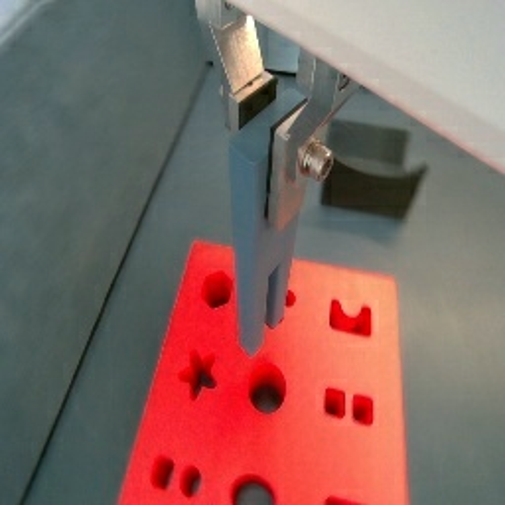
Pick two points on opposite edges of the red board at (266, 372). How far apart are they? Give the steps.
True span ≈ 23.2 cm
Edge pixels: (156, 372), (401, 372)
Span in the image = 401 - 156 = 245 px
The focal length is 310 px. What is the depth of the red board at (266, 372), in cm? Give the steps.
Depth = focal length × true span / span in the image = 310 × 23.2 / 245 = 29.4 cm
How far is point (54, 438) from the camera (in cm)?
32.1
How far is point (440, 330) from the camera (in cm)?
35.6
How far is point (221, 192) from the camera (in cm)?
46.3
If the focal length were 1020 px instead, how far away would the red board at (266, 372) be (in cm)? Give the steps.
Depth = focal length × true span / span in the image = 1020 × 23.2 / 245 = 96.6 cm
